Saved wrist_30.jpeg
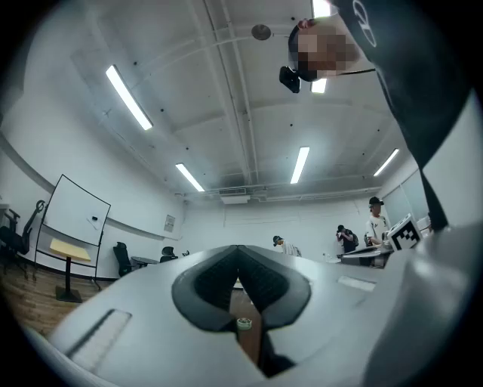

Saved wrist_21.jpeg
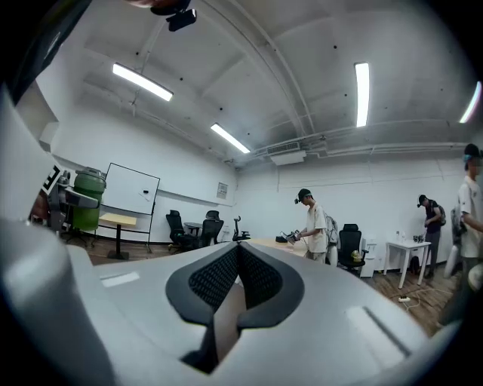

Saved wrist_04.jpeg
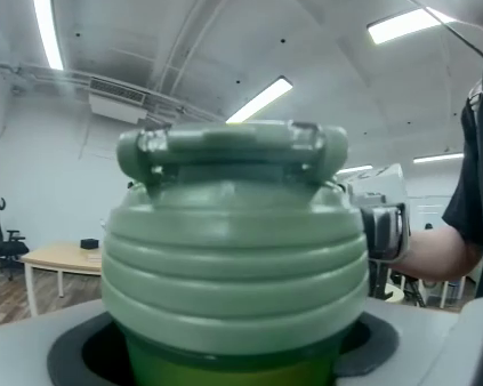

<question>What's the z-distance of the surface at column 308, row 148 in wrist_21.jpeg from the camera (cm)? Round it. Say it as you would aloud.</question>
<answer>two hundred sixty-three centimetres</answer>
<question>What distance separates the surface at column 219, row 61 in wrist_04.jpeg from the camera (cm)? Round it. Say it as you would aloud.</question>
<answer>two hundred thirty-six centimetres</answer>
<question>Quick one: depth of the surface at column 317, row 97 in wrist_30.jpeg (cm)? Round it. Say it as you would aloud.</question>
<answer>one hundred sixty-one centimetres</answer>
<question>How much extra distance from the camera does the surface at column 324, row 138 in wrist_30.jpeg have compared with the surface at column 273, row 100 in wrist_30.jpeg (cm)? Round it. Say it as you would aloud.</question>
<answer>sixty-seven centimetres</answer>
